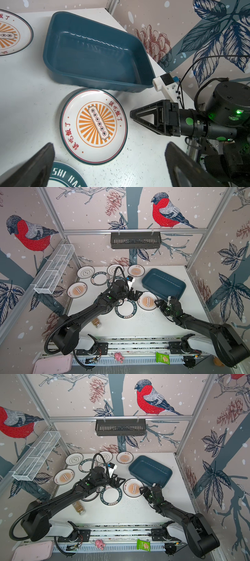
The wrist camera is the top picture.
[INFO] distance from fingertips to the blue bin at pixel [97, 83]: 243 mm.
